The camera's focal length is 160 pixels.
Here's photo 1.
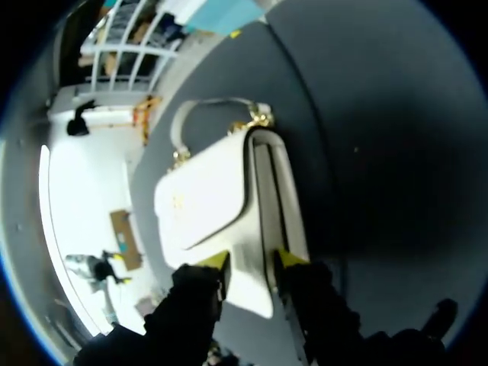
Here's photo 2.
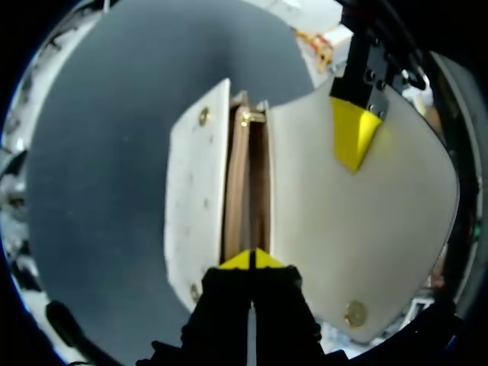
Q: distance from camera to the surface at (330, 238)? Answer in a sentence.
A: The distance between the lens and the surface at (330, 238) is 10.2 centimetres.
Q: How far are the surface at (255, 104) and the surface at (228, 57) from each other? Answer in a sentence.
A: The distance of the surface at (255, 104) from the surface at (228, 57) is about 12.7 centimetres.
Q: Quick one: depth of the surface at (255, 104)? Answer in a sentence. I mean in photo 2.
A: The depth of the surface at (255, 104) is 28.1 centimetres.
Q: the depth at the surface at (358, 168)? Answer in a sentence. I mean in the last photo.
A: Along the camera's viewing axis, the surface at (358, 168) is 8.5 centimetres out.
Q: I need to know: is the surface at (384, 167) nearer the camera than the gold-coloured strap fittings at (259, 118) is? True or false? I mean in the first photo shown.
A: True.
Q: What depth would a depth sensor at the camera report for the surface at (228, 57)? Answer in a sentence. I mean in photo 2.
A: The distance from the camera to the surface at (228, 57) is 25.3 centimetres.
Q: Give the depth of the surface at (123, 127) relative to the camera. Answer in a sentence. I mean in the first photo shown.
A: In camera coordinates, the surface at (123, 127) has a depth of 215.5 centimetres.
